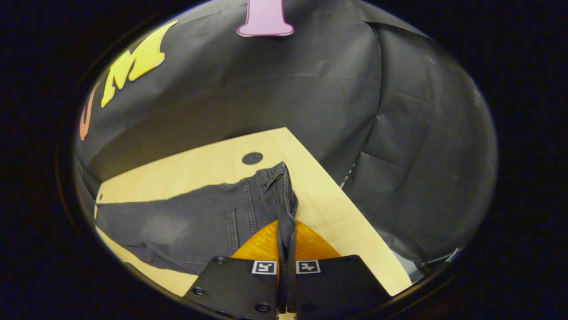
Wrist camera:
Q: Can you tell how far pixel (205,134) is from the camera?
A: It's roughly 315 millimetres from the lens.
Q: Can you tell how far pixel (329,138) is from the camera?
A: It's roughly 433 millimetres from the lens.
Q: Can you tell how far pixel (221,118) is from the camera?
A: It's roughly 306 millimetres from the lens.
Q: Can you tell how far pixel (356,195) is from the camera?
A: It's roughly 643 millimetres from the lens.
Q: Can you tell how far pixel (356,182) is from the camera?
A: It's roughly 625 millimetres from the lens.
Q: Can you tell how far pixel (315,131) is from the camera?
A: It's roughly 403 millimetres from the lens.
